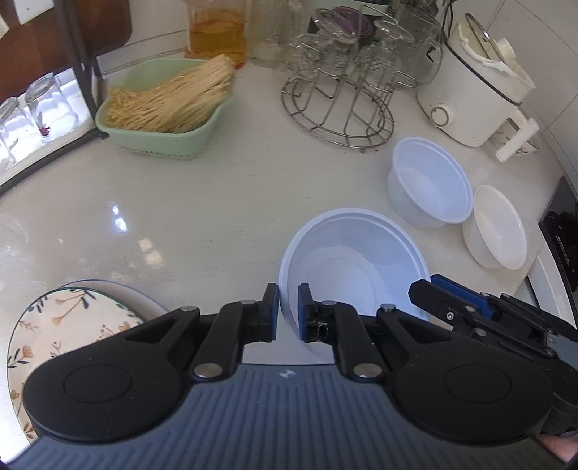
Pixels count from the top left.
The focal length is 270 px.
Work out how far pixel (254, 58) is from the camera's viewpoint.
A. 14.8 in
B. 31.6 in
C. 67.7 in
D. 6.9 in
A
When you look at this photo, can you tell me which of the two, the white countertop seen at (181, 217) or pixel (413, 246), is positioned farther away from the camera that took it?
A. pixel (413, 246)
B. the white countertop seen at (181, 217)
B
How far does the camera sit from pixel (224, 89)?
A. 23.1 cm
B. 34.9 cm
A
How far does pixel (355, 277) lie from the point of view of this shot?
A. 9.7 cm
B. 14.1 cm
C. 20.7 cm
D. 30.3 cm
C
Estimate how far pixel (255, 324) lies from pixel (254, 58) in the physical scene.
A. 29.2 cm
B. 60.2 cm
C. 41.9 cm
C
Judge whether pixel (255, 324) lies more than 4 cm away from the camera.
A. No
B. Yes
B
